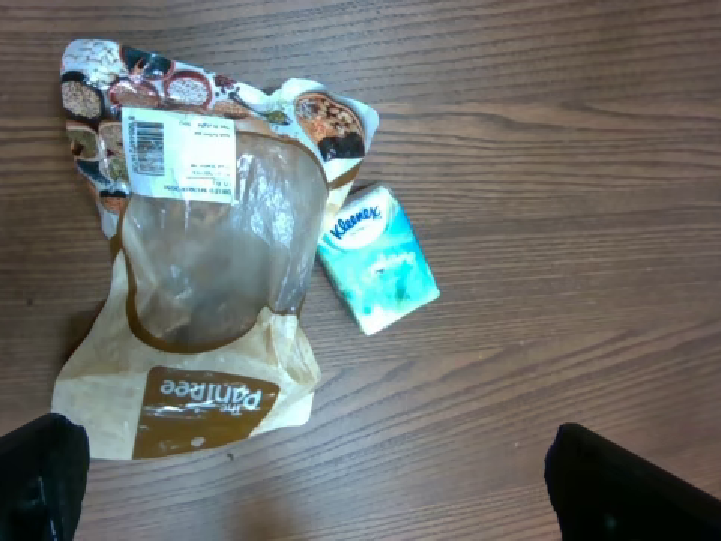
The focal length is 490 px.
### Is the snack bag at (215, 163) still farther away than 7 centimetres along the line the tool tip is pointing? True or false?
True.

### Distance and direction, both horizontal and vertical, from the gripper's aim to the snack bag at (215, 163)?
Correction is 4.4 centimetres left and 1.9 centimetres up.

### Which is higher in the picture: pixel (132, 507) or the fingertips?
The fingertips are higher in the picture.

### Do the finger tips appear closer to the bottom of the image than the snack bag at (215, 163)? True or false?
True.

